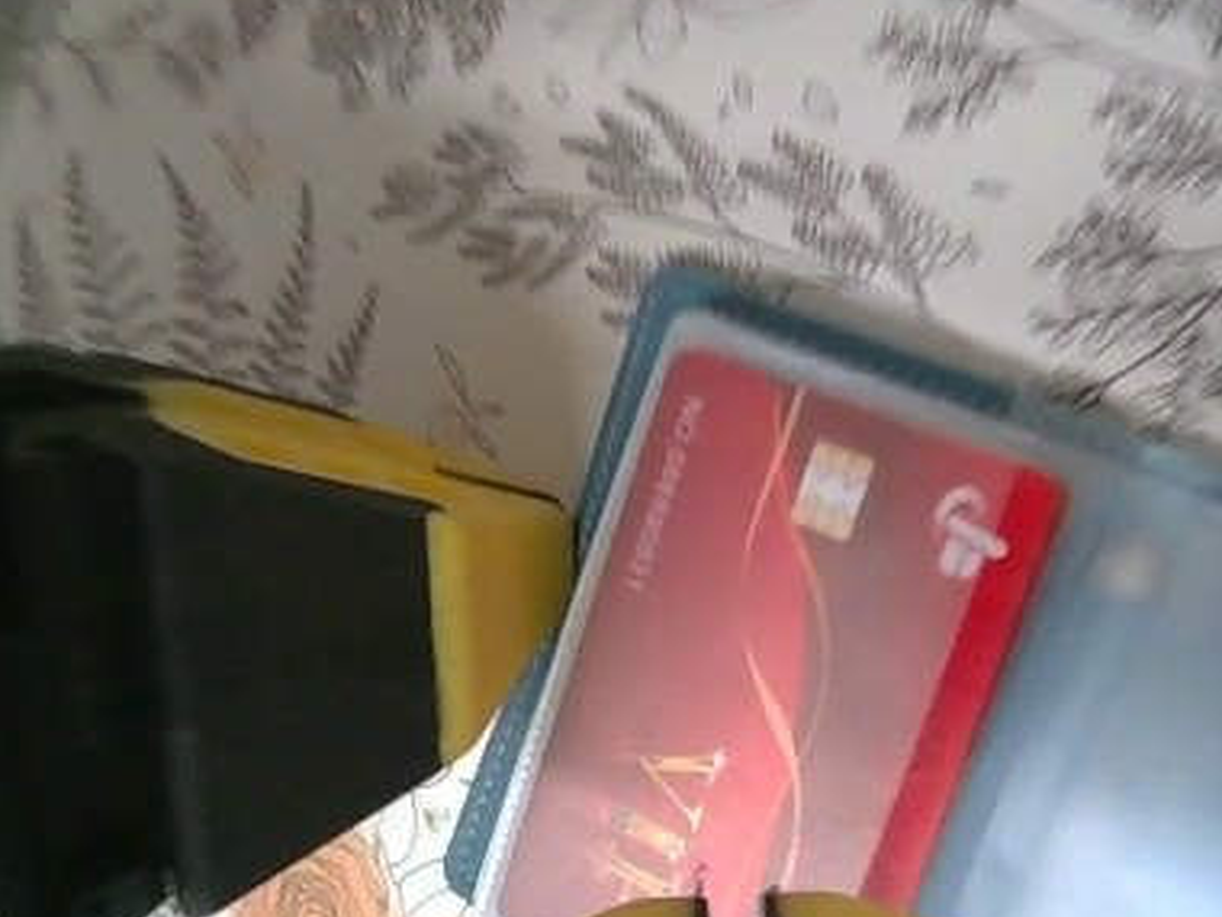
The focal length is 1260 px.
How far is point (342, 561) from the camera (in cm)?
15.0
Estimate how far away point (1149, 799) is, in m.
0.151
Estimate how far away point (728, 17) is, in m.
0.189
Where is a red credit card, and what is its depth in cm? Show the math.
Pixel: (818, 567)
Edge pixels: (576, 646), (951, 790)
Span in pixels = sqrt((951 - 576)**2 + (790 - 646)**2) = 402 px
Physical span ~ 5.4 cm
Distance from the camera = focal length * physical span / span in pixels = 1260 * 5.4 / 402 = 16.9 cm
